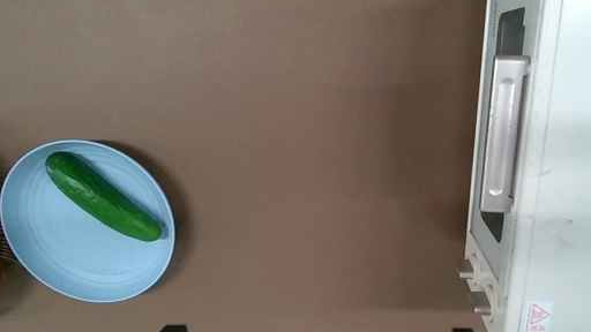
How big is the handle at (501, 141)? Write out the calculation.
Real size ≈ 13.3 cm
Edge pixels: (493, 212), (512, 56)
Size in pixels = sqrt((512 - 493)^2 + (212 - 56)^2) = 157 px
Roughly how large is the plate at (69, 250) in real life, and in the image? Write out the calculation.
Real size ≈ 22.7 cm
Edge pixels: (23, 156), (152, 285)
Size in pixels = sqrt((152 - 23)^2 + (285 - 156)^2) = 182 px
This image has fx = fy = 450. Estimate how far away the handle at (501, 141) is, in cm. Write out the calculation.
Distance = focal length * real size / size in pixels = 450 * 13.3 / 157 = 38.1 cm
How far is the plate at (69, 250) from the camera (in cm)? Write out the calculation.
Distance = focal length * real size / size in pixels = 450 * 22.7 / 182 = 56.1 cm
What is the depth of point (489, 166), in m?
0.378
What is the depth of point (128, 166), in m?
0.565
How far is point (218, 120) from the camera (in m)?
0.559
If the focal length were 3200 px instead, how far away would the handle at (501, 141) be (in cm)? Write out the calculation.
Distance = focal length * real size / size in pixels = 3200 * 13.3 / 157 = 271.1 cm
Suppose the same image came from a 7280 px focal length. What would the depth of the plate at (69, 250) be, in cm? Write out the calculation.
Distance = focal length * real size / size in pixels = 7280 * 22.7 / 182 = 908.0 cm
